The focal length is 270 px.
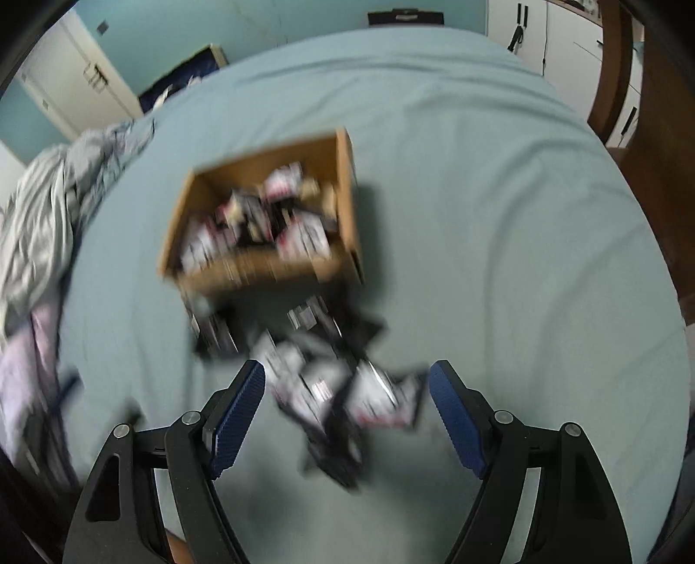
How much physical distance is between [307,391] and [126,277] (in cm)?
32.9

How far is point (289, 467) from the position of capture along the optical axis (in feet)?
0.606

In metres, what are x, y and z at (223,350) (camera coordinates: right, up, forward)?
(-0.104, -0.047, 0.207)

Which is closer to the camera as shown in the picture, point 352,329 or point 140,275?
point 352,329

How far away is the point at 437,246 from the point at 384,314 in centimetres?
7.6

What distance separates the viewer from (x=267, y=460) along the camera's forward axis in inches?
7.43

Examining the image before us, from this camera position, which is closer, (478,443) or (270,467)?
(478,443)

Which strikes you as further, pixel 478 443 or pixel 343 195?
pixel 343 195

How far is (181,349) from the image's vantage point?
23.5 cm

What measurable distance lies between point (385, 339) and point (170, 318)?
0.230m

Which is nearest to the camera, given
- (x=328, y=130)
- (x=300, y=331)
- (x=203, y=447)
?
(x=203, y=447)

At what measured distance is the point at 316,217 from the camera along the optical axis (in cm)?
20.2

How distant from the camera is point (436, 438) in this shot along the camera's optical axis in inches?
6.89

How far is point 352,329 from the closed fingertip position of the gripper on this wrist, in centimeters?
6.0

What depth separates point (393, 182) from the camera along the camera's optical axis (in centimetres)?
25.4

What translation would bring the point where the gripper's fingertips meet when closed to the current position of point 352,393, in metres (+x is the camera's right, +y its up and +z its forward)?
(0.002, -0.033, 0.048)

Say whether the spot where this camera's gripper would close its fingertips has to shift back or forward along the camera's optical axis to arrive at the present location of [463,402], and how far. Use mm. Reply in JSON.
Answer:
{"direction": "back", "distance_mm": 49}

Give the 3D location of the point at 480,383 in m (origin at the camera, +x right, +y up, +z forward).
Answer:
(0.102, -0.069, 0.180)

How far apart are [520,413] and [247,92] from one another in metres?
0.666

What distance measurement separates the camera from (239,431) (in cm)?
8.1

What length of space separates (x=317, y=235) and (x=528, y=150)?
0.931 ft

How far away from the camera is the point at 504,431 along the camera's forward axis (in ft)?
0.210

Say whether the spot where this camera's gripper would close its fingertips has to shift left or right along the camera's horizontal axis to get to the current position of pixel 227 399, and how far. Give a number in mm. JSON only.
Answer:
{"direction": "left", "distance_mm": 43}

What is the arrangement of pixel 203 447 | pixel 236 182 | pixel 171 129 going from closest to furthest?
pixel 203 447 < pixel 236 182 < pixel 171 129

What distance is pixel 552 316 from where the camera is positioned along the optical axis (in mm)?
181

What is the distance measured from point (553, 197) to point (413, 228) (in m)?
0.173

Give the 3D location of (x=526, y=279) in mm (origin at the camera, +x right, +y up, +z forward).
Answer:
(157, 13, 197)
